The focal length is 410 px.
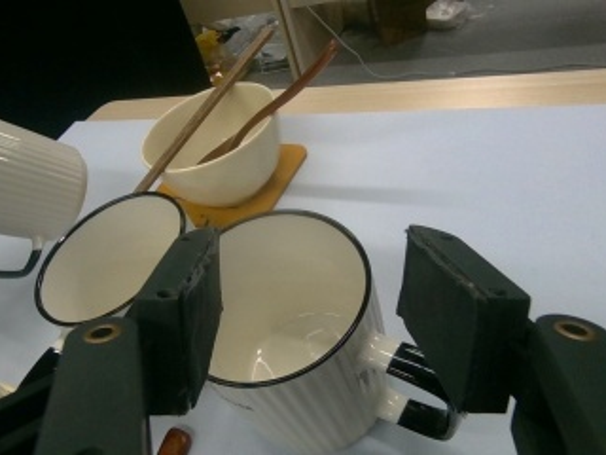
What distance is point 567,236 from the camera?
0.26 meters

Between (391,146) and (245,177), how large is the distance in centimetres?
13.2

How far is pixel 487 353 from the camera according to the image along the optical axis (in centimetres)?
7.4

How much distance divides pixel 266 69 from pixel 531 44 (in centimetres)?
113.2

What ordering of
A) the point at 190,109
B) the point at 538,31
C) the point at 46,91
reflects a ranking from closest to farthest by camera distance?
the point at 190,109 → the point at 46,91 → the point at 538,31

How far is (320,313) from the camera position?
247 millimetres

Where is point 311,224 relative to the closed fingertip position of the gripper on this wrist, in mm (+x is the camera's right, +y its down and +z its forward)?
(2, -8, 81)

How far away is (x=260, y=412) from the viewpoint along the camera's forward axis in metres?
0.16

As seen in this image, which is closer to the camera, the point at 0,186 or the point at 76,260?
the point at 76,260

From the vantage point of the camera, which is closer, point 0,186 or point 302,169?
point 0,186

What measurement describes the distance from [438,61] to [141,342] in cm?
188.4

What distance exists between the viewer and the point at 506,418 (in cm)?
20.2

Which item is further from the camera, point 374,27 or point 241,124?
point 374,27

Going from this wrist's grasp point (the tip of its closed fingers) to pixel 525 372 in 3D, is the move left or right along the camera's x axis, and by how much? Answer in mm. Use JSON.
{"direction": "right", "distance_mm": 35}

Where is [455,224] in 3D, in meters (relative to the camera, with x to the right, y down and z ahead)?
(0.103, -0.002, 0.288)

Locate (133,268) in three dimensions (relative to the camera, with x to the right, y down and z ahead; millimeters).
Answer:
(-108, 26, 256)

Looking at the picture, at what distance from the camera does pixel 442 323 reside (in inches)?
3.36

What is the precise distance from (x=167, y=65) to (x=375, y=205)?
1.34 meters

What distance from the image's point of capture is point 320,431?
7.06 inches

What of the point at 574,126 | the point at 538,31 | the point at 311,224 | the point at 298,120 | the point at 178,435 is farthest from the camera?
the point at 538,31

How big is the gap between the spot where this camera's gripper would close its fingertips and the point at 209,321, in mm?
36

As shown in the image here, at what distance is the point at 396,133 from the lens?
37.1 centimetres

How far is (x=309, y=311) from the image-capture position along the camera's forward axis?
0.25 meters

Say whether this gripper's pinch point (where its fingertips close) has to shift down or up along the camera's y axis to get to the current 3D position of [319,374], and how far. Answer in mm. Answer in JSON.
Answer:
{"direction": "down", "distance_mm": 45}

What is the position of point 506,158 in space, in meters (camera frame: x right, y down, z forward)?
(0.151, -0.052, 0.317)

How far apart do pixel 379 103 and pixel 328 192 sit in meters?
0.16

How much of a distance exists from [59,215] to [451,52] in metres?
1.79
